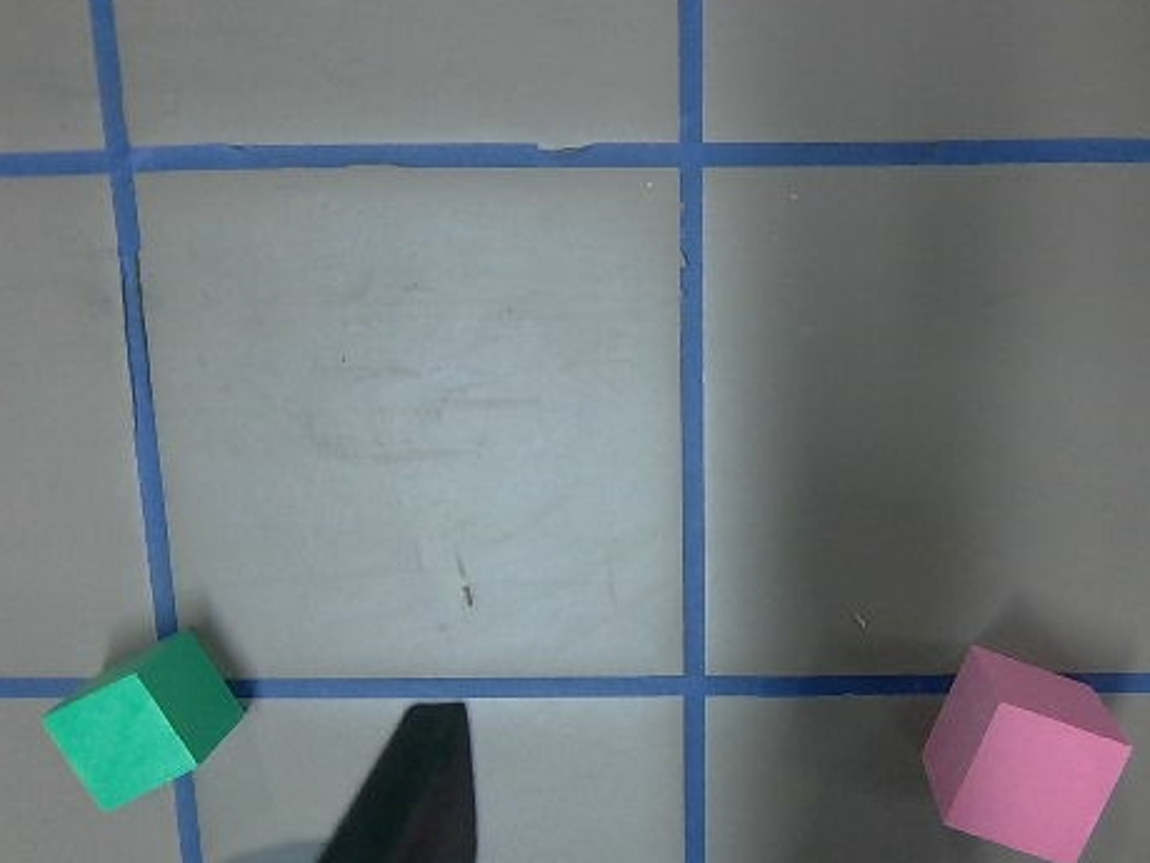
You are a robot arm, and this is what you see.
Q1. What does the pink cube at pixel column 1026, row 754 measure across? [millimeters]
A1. 77 millimeters, roughly.

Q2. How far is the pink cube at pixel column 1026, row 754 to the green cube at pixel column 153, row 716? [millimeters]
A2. I get 355 millimeters.

